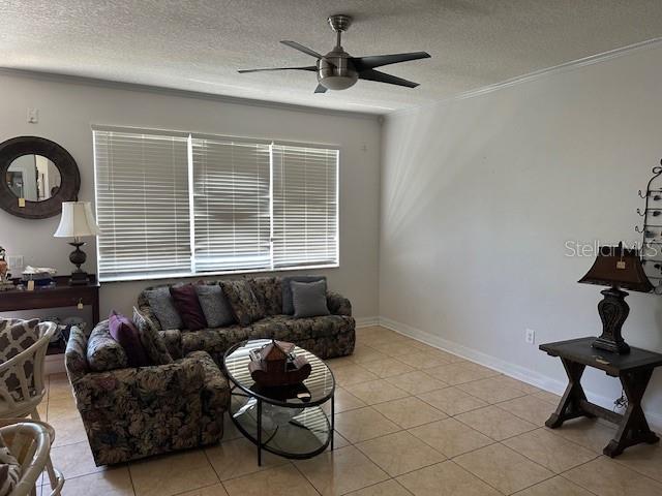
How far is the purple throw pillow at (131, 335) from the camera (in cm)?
283.8
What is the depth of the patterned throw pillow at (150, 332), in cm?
293.0
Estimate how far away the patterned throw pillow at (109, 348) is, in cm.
269.7
